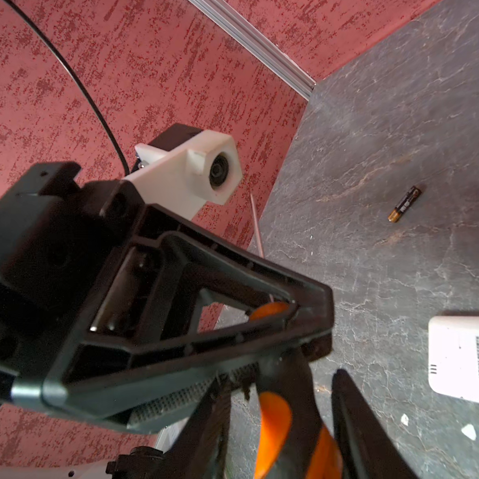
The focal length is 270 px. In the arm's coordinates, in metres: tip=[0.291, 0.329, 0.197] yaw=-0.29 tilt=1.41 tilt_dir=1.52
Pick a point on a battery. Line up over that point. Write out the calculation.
Battery: pixel (412, 195)
Spot straight below the gripper: (274, 385)
Offset right in the picture ≈ 0.023 m
Offset up in the picture ≈ 0.207 m
Picture right, in the arm's axes = (cos(yaw), sin(yaw)) = (cos(-0.29), sin(-0.29)) = (0.958, -0.286)
Picture up, in the arm's axes = (-sin(yaw), cos(yaw)) = (0.286, 0.958)
Move = offset right × picture right + offset up × picture up = 0.023 × (0.958, -0.286) + 0.207 × (0.286, 0.958) = (0.081, 0.192) m
New position = tip + move = (0.291, 0.329) + (0.081, 0.192) = (0.372, 0.521) m
Distance to move = √(0.081² + 0.192²) = 0.208 m
Already lined up (within 0.02 m)? 0.208 ≥ 0.02, so no
